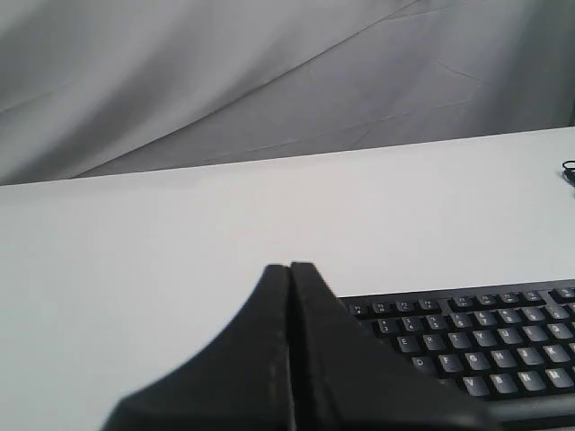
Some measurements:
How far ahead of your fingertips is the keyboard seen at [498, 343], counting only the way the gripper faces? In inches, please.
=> 6.4 inches.
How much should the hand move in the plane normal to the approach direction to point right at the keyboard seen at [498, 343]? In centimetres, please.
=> Right 15.1 centimetres, down 14.1 centimetres.
